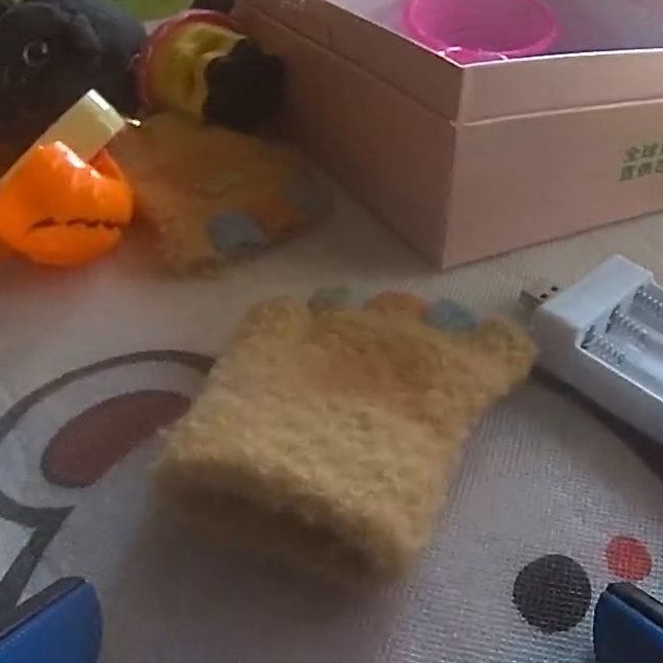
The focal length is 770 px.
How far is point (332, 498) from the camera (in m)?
0.146
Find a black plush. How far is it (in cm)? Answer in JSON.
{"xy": [57, 57], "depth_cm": 26.2}
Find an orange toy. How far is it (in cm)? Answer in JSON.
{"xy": [62, 211], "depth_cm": 21.3}
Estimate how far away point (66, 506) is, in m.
0.173
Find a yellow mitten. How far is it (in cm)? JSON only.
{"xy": [344, 437], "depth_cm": 16.0}
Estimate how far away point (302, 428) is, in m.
0.161
